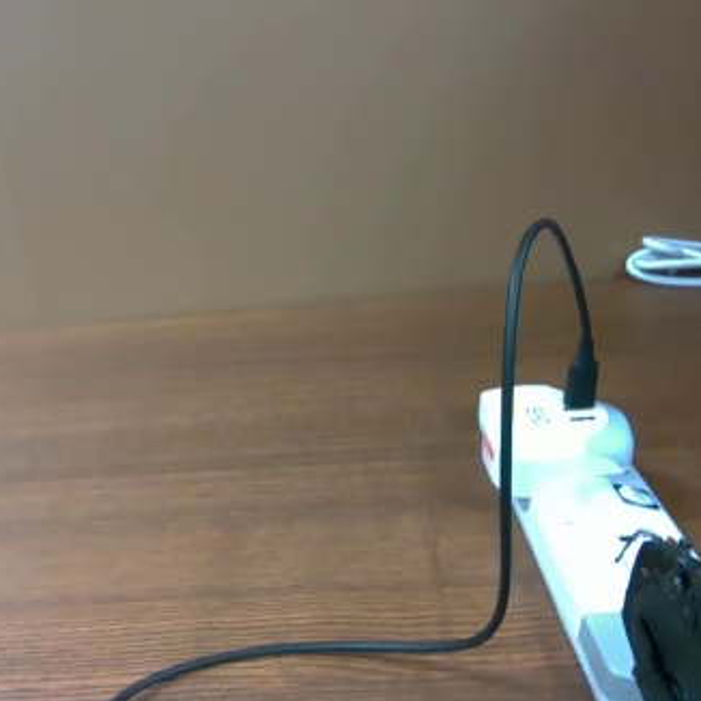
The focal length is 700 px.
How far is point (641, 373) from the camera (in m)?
0.485
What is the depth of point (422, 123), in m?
0.575
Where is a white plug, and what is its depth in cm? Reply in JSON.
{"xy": [588, 504], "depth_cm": 33.2}
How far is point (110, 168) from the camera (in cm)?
58.0
